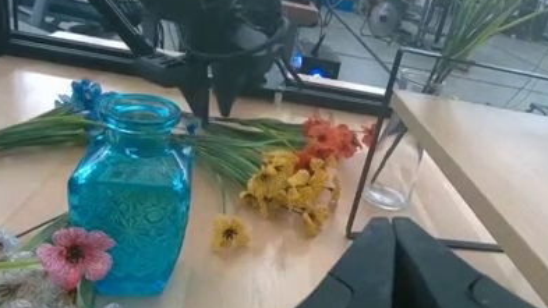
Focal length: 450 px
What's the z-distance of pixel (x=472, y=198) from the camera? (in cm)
21.2 cm, roughly.
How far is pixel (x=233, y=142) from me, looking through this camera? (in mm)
About 492 mm.
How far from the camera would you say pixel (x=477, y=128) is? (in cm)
Depth: 29.5 cm.
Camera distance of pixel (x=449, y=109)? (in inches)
Looks like 12.9 in.
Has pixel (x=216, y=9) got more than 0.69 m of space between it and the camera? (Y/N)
N
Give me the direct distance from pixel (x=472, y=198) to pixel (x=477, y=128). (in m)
It comes to 0.101 m.
